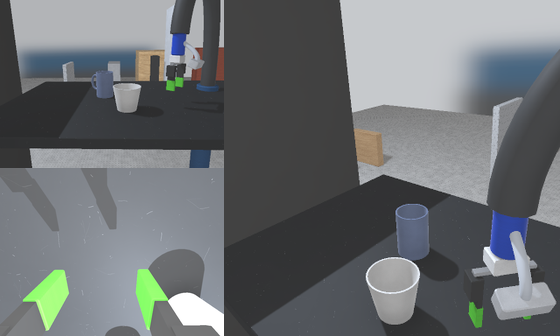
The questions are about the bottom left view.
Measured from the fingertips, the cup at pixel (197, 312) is 14.4cm away.
